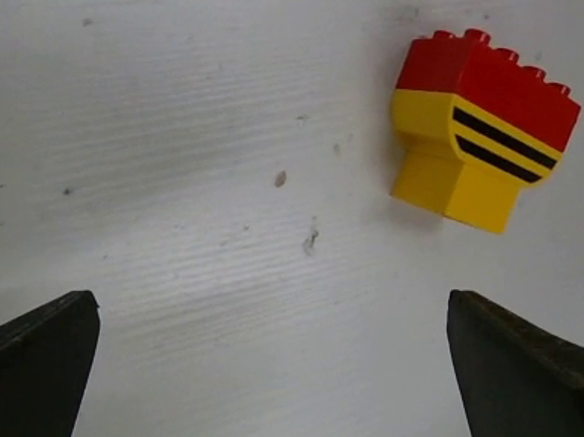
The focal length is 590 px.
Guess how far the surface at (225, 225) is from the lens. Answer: Around 202 mm.
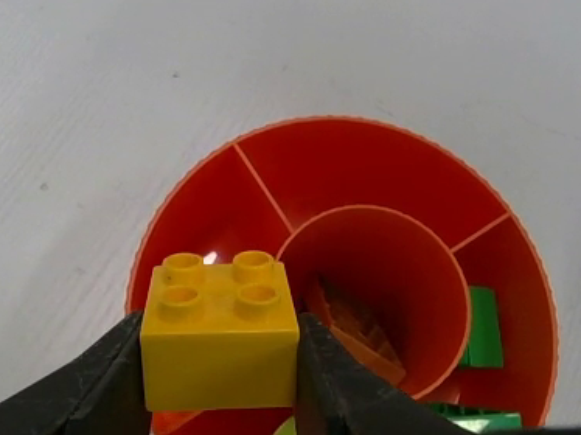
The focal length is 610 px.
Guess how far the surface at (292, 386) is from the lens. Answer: Around 125 mm.
